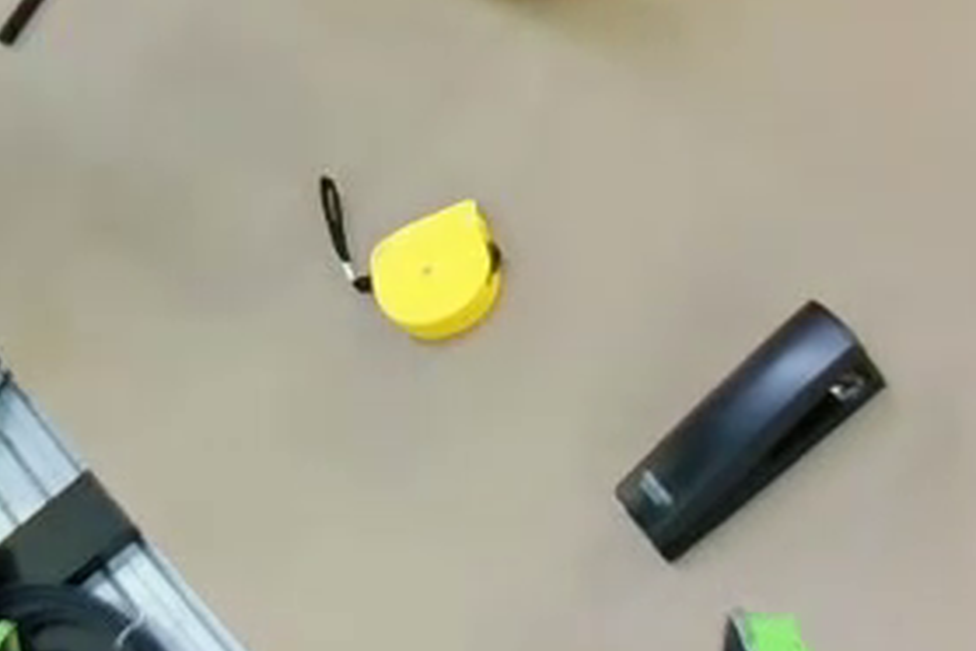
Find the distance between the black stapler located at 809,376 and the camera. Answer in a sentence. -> In camera coordinates, the black stapler located at 809,376 has a depth of 46.5 centimeters.
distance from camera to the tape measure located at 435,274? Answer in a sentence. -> Looking through the camera, the tape measure located at 435,274 is about 59.3 centimeters away.
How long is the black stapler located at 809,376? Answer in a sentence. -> At full length, the black stapler located at 809,376 measures close to 11.2 centimeters.
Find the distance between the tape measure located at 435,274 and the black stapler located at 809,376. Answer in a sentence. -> The tape measure located at 435,274 and the black stapler located at 809,376 are 19.1 centimeters apart.
